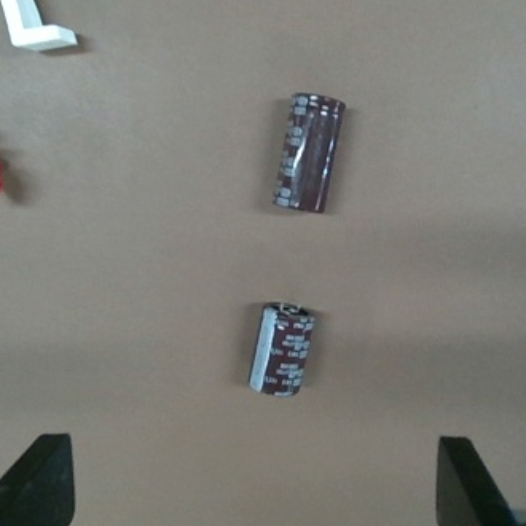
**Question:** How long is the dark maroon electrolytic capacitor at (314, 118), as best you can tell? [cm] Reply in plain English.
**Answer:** Based on the photo, the length of the dark maroon electrolytic capacitor at (314, 118) is estimated at 6.0 centimetres.

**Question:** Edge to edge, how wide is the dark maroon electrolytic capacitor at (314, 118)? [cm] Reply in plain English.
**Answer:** The width of the dark maroon electrolytic capacitor at (314, 118) is 2.6 centimetres.

